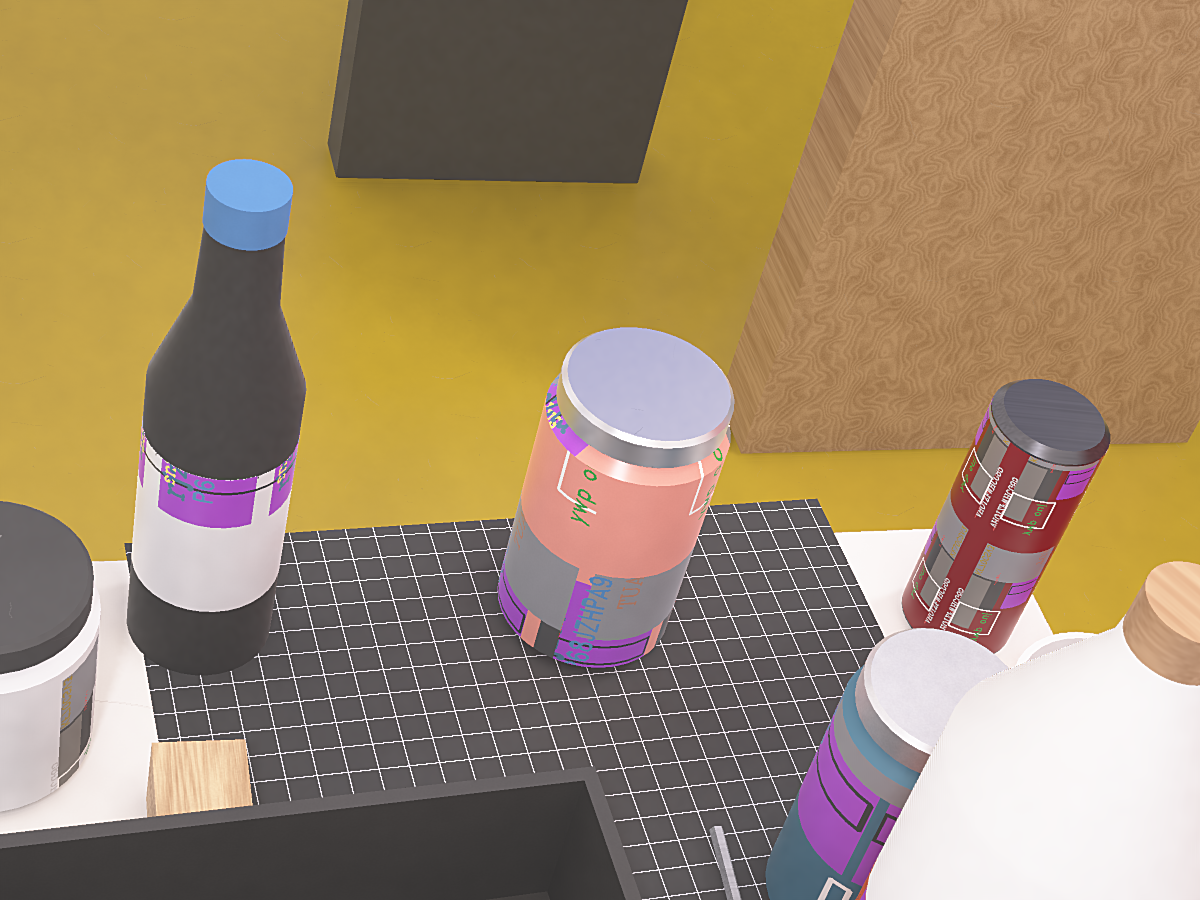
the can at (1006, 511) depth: 88 cm
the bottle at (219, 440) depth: 76 cm
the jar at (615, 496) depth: 82 cm
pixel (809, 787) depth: 78 cm
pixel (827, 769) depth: 77 cm
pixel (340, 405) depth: 225 cm
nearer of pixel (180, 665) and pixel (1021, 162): pixel (180, 665)
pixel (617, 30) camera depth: 249 cm
